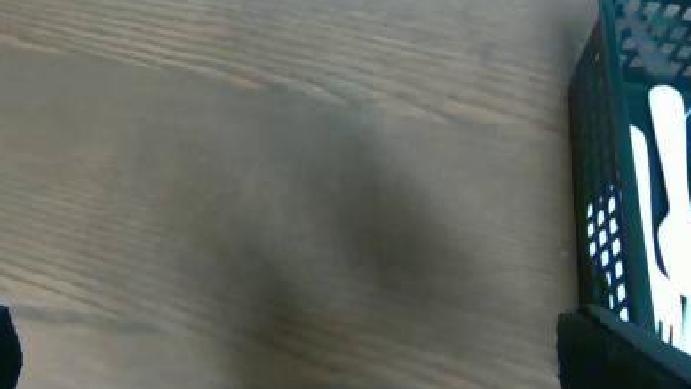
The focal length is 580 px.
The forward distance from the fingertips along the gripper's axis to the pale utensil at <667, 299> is 7.1 in.
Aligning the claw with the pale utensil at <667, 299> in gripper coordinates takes 8.7 in to the right and 6.2 in down.
